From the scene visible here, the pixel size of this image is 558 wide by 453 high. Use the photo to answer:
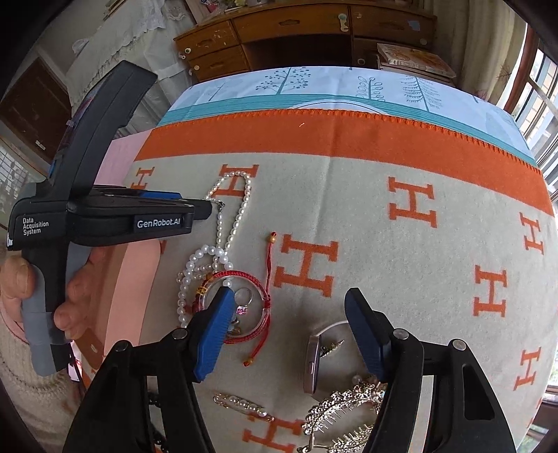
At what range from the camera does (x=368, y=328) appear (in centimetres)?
7.8

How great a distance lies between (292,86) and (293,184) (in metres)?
0.188

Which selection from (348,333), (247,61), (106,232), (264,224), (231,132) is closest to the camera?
(106,232)

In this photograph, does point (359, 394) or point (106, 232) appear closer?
point (106, 232)

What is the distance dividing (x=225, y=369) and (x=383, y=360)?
0.145 m

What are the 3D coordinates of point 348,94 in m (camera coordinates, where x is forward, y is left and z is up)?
(0.233, -0.083, 0.195)

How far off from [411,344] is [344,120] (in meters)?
0.233

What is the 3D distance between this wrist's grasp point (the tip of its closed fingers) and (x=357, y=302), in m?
0.047

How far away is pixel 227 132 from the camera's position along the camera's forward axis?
249mm

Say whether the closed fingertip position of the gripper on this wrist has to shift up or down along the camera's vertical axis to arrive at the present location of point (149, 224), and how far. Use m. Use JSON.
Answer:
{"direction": "up", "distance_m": 0.044}

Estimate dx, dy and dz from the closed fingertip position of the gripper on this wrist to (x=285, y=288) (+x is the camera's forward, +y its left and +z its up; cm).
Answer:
(4.0, 0.3, -0.3)

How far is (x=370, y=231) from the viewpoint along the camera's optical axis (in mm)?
169

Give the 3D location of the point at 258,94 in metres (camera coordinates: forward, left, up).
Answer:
(0.271, 0.044, 0.221)

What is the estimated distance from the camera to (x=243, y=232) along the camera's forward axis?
0.194 metres

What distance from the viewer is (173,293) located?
19.0cm

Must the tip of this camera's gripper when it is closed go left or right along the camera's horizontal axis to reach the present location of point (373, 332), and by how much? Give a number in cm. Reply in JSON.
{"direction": "right", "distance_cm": 3.3}

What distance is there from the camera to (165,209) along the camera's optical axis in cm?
10.5

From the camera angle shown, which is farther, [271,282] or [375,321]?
[271,282]

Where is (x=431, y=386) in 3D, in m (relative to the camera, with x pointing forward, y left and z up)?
(0.113, -0.117, -0.121)

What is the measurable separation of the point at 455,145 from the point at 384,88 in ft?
0.434

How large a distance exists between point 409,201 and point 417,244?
4.0cm

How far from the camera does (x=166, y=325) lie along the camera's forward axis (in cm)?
17.9

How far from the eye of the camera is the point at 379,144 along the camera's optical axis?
195 millimetres

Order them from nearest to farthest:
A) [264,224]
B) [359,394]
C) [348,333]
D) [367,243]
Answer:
[359,394]
[348,333]
[367,243]
[264,224]

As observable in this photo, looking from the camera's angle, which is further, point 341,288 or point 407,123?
point 407,123

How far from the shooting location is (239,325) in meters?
0.165

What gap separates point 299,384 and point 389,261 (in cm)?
12.1
